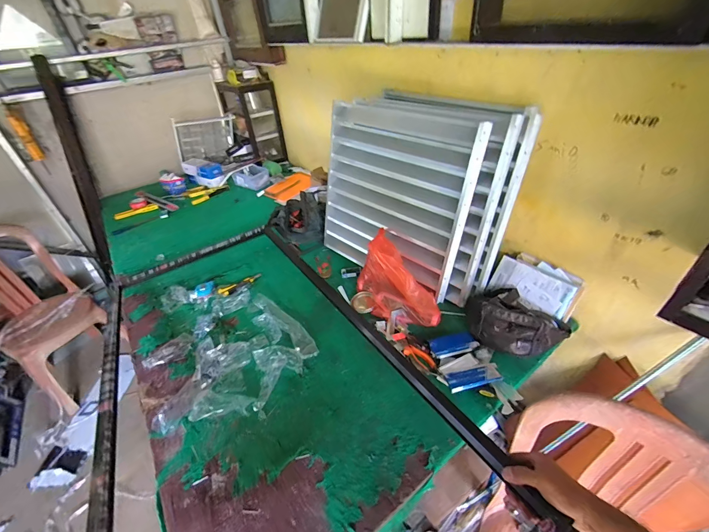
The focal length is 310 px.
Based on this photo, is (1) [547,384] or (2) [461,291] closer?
(2) [461,291]

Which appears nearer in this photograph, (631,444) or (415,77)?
(631,444)

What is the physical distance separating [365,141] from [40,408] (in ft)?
7.170

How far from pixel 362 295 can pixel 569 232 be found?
692 mm

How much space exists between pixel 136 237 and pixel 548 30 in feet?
6.062

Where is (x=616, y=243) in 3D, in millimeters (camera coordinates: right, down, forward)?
(724, -62, 856)

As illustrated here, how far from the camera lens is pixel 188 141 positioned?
7.190 feet

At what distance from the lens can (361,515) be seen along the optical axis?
660mm

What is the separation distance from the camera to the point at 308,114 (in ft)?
5.911

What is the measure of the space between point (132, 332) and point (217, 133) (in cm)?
170.9

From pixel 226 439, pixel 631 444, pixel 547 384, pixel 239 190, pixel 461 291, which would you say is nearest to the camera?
pixel 631 444

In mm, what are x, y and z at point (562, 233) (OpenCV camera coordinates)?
(641, -100, 955)

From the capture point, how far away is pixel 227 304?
1162 millimetres

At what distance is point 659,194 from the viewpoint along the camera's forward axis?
78.2 centimetres

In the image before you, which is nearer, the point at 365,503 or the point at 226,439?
the point at 365,503

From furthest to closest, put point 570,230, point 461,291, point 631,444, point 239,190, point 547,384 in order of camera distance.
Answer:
1. point 239,190
2. point 547,384
3. point 461,291
4. point 570,230
5. point 631,444

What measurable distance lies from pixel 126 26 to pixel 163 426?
2.176 meters

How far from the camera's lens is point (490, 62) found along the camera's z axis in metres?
0.920

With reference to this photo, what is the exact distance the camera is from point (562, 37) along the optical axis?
2.443 feet

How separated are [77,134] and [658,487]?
9.323 ft

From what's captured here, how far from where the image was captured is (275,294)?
1.264m

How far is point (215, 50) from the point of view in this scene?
2.109 metres

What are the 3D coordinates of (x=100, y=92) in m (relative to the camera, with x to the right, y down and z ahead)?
(-1.510, -1.030, 1.842)
